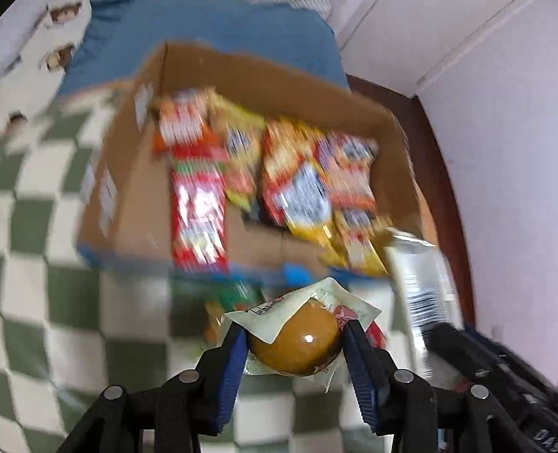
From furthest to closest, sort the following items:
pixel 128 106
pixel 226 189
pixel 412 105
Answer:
pixel 412 105
pixel 226 189
pixel 128 106

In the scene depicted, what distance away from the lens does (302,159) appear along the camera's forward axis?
1.138 feet

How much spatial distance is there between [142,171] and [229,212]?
0.406 ft

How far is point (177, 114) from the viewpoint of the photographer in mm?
285

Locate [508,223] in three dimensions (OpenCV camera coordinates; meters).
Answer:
(1.364, -0.058, 1.123)

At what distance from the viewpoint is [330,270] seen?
33.4cm

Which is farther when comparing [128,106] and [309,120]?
[309,120]

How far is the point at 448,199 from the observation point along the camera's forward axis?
1.581 m

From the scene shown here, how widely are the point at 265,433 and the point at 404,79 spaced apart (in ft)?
7.386

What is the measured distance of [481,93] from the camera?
1.169 meters

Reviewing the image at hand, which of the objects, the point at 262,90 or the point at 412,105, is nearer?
the point at 262,90

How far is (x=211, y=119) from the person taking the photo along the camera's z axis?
0.308 m

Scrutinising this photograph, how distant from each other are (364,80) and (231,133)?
6.145 feet

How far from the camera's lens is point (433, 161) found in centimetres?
166.8

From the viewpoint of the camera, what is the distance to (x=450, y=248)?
1469 millimetres

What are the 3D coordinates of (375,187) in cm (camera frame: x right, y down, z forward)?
(13.6, -5.8, 35.5)

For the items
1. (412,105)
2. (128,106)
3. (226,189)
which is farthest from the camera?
(412,105)

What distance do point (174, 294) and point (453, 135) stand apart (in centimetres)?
195.9

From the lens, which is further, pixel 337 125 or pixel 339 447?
pixel 337 125

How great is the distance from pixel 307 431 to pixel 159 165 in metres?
0.387

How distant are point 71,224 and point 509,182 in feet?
6.047

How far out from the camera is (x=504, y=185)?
3.738 ft

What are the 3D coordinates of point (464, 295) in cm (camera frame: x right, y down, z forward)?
(122.3, 42.4, 137.2)
